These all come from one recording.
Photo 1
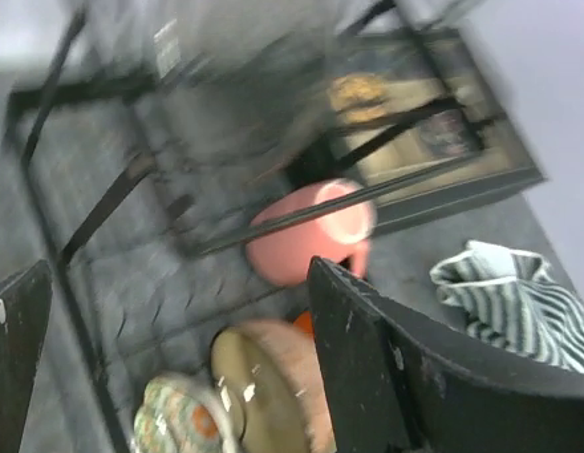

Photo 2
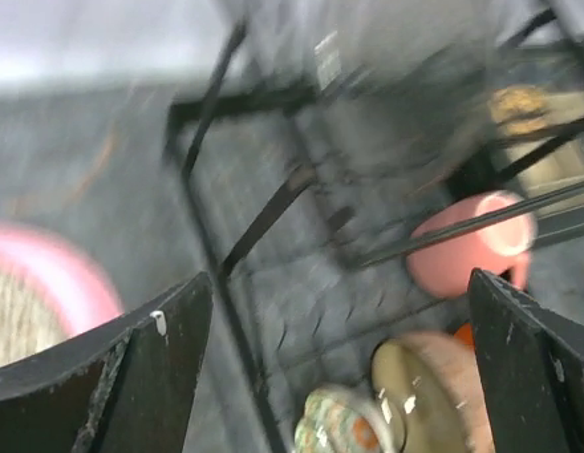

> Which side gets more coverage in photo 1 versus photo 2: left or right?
Right.
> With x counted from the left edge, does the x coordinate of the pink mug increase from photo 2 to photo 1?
No.
